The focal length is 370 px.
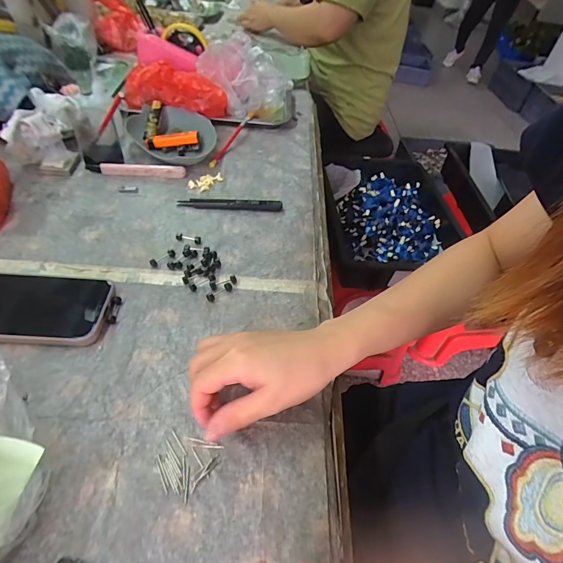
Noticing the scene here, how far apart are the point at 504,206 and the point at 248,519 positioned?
3.373ft

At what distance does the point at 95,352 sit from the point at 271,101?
514mm

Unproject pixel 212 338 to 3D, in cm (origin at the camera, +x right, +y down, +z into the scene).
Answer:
(-5.7, 4.7, 30.8)

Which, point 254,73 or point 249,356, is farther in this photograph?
point 254,73

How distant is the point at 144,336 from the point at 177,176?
27.2 cm

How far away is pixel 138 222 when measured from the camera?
1.525 ft

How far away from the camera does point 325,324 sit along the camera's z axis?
311 mm

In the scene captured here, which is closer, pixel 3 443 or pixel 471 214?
pixel 3 443

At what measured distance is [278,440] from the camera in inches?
11.71

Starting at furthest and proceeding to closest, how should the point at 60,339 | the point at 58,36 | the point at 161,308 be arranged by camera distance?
the point at 58,36
the point at 161,308
the point at 60,339

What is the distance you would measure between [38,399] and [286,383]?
20.5cm

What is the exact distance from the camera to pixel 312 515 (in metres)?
0.264

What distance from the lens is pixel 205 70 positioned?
619mm

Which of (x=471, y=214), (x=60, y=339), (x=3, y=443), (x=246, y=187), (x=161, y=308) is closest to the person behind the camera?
(x=3, y=443)

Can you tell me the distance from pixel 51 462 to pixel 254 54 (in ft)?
2.268

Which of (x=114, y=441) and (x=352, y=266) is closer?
(x=114, y=441)

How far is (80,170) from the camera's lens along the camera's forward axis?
529 mm

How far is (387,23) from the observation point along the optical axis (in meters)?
0.936

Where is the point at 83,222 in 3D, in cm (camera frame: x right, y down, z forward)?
(-24.3, -7.2, 45.7)

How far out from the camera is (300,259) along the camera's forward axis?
443 millimetres

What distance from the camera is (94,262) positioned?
1.359 ft

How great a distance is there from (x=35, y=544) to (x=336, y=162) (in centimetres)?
96.1

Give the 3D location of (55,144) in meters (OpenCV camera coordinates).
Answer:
(-0.315, -0.192, 0.520)
